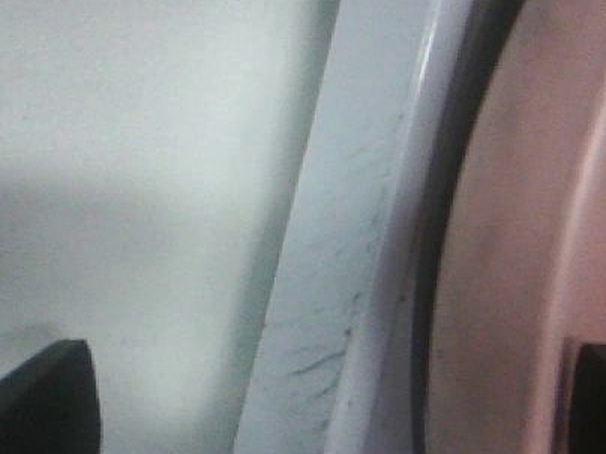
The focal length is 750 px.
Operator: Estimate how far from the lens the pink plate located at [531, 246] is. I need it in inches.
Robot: 3.4 inches.
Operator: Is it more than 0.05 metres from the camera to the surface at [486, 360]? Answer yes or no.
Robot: Yes.
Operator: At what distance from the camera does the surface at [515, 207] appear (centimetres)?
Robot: 8.8 centimetres.
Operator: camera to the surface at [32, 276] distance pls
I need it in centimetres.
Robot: 14.1 centimetres.
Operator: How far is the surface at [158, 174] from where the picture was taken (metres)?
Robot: 0.150 metres.
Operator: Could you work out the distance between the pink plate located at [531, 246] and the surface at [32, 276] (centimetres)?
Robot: 9.5 centimetres.
